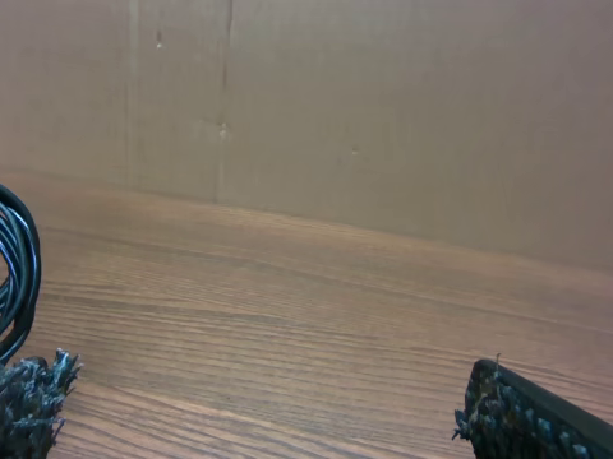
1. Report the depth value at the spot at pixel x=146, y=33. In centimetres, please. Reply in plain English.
The distance between the lens and the spot at pixel x=146, y=33 is 55.3cm.
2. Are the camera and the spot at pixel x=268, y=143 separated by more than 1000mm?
Nope
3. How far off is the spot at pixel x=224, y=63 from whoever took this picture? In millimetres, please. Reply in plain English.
The z-distance from the camera to the spot at pixel x=224, y=63 is 562mm.
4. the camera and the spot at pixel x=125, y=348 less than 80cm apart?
Yep
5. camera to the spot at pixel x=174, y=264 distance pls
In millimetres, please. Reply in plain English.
Looking through the camera, the spot at pixel x=174, y=264 is about 466mm away.
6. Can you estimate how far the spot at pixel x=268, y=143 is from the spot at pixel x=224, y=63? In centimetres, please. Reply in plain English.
The actual distance between the spot at pixel x=224, y=63 and the spot at pixel x=268, y=143 is close to 12.6cm.
